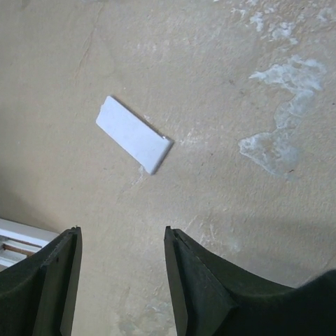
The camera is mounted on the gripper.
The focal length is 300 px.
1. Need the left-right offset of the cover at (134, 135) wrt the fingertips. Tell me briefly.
Taken left-right from the claw, the cover at (134, 135) is located 0.007m to the right.
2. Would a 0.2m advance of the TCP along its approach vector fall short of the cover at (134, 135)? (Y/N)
N
